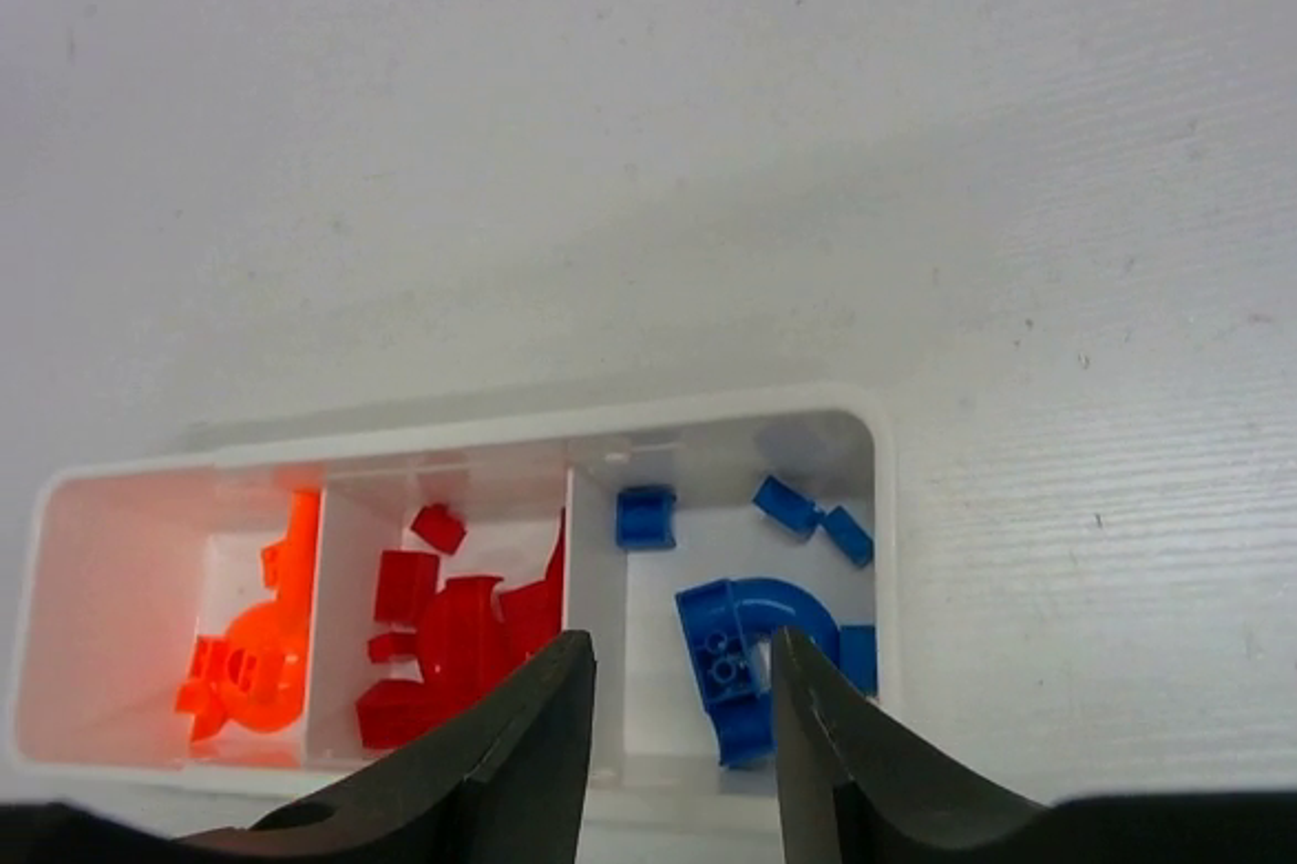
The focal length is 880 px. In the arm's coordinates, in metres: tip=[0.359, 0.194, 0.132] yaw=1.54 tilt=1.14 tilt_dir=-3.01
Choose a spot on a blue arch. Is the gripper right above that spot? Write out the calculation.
Blue arch: pixel (750, 619)
Going straight down, the gripper lands at: (828, 684)
Error right in the picture ~ -0.016 m
Error up in the picture ~ 0.017 m
Picture right, in the arm's axes = (cos(yaw), sin(yaw)) = (cos(1.54), sin(1.54)) = (0.031, 1.000)
Picture up, in the arm's axes = (-sin(yaw), cos(yaw)) = (-1.000, 0.031)
Move = error right * picture right + error up * picture up = -0.016 * (0.031, 1.000) + 0.017 * (-1.000, 0.031) = (-0.017, -0.015) m
Goal = tip + move = (0.359, 0.194) + (-0.017, -0.015) = (0.342, 0.179) m
Distance to move = sqrt((-0.017)**2 + (-0.015)**2) = 0.023 m
Lined up (within 0.02 m)? 0.023 >= 0.02, so no
